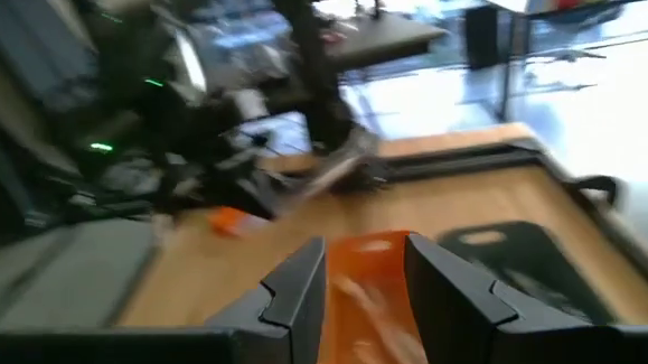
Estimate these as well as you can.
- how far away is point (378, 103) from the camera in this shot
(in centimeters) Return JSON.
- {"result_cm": 325.2}
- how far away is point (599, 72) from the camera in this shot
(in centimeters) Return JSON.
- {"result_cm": 303.0}
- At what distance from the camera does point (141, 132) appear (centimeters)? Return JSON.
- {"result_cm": 37.9}
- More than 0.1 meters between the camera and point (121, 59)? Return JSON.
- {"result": true}
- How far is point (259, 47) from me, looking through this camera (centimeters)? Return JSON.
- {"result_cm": 147.6}
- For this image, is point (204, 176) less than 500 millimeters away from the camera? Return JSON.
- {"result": true}
